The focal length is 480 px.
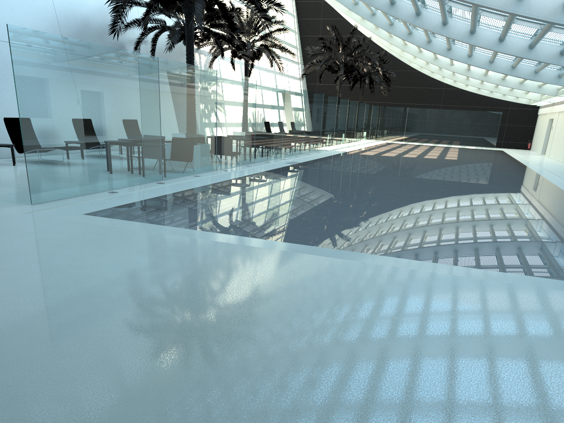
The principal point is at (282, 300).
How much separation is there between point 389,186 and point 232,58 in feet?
56.2

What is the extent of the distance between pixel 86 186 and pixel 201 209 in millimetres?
2358

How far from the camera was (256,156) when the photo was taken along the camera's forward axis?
1657cm

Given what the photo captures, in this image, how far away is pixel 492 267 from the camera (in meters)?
6.04

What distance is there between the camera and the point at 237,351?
3.49m

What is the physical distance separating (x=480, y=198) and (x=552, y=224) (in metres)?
2.92

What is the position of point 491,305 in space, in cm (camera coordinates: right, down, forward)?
(202, 4, 465)

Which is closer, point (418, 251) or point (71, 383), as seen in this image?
point (71, 383)

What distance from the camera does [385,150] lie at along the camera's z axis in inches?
1109

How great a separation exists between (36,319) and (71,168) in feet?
18.9

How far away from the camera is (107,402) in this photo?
2.80 m

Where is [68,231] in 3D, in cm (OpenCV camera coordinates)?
(-288, -93, 647)

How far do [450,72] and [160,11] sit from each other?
2230cm

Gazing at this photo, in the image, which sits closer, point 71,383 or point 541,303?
point 71,383

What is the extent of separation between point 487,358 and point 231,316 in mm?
2044

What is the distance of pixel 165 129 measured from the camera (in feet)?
36.8

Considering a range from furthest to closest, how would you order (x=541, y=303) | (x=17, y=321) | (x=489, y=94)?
(x=489, y=94), (x=541, y=303), (x=17, y=321)

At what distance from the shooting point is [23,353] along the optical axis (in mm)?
3297

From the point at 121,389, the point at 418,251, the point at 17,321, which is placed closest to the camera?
the point at 121,389

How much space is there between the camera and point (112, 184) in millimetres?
9778

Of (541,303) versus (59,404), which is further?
(541,303)

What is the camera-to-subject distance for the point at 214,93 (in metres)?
13.1

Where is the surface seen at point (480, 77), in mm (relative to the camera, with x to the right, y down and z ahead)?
(10986, -12365, 26569)
